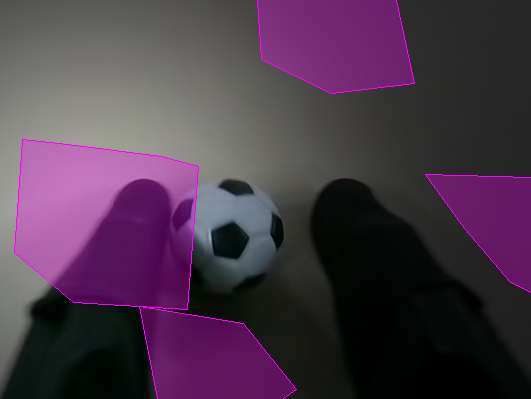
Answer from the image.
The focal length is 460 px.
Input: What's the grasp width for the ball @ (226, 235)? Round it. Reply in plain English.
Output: About 2 cm.
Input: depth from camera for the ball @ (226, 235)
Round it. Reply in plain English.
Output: Its depth is about 9 cm.
